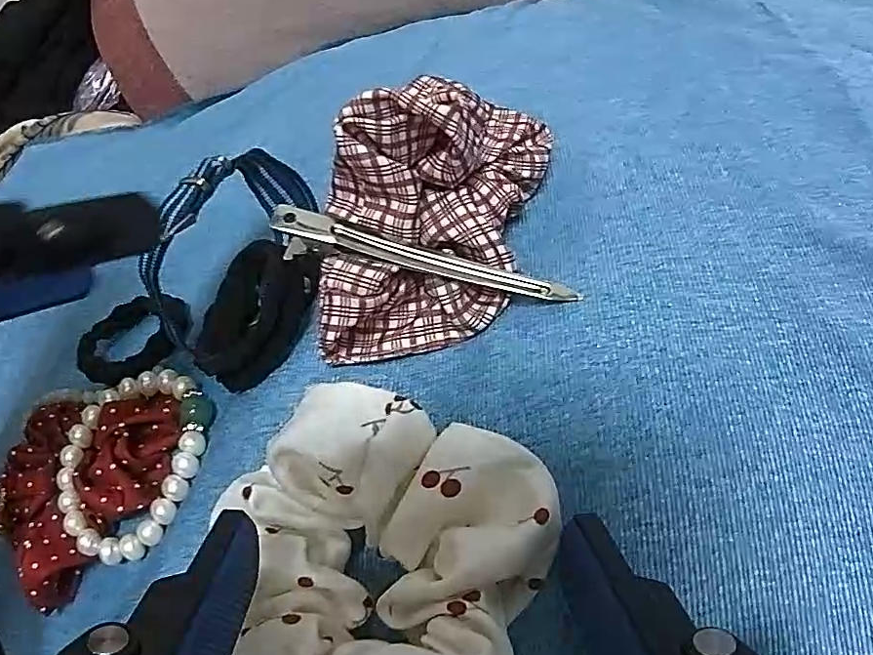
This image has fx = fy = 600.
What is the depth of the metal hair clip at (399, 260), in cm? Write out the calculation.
Actual size: about 8.4 cm
Edges: (271, 225), (554, 302)
Size in pixels = sqrt((554 - 271)^2 + (302 - 225)^2) = 293 px
Depth = focal length * actual size / size in pixels = 600 * 8.4 / 293 = 17.2 cm
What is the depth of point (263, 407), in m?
0.189
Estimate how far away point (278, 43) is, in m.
0.408
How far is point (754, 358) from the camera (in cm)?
13.0
